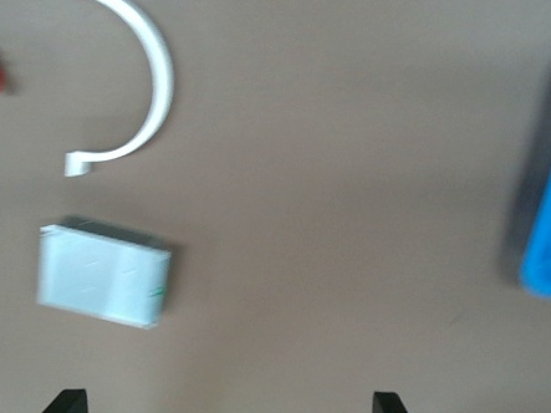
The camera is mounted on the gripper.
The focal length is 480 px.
The spot at 523,98 lies at roughly 487 millimeters from the camera.
The spot at 238,20 lies at roughly 463 millimeters from the camera.
The spot at 535,224 lies at roughly 503 millimeters from the camera.
The spot at 455,192 lies at roughly 520 millimeters from the camera.
The spot at 115,346 lies at roughly 591 millimeters from the camera.
The spot at 107,377 lies at roughly 609 millimeters from the camera.
